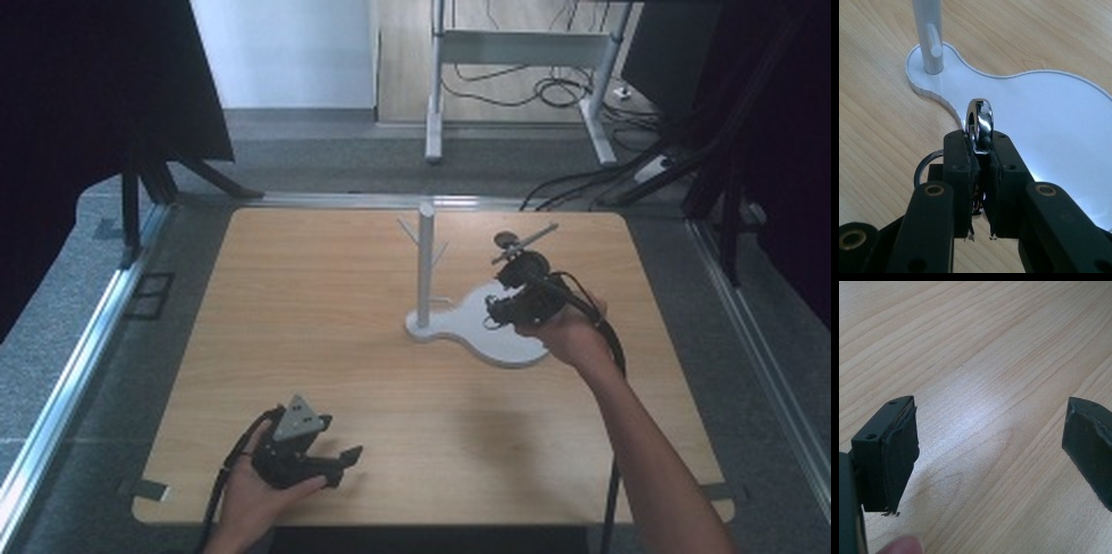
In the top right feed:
Prompt: What's the distance between point x=890, y=204 and the white upright post at pixel x=927, y=34?
Response: about 15.3 cm

Prompt: Of point x=944, y=70 and the white upright post at pixel x=927, y=34, which has the smaller depth?
Response: the white upright post at pixel x=927, y=34

Prompt: Find out if point x=1027, y=135 is farther than 17 cm from the camera
Response: yep

Prompt: how far away is point x=890, y=204 from the camera in this shot
Response: about 22.5 cm

Prompt: More than 50 cm between the camera and point x=1090, y=170?
Response: nope

Prompt: Give me the difference in range between point x=996, y=52 and point x=906, y=167, the first being farther.
Response: about 4.0 cm

Prompt: What depth does the camera see point x=1061, y=26 at?
Response: about 29.1 cm

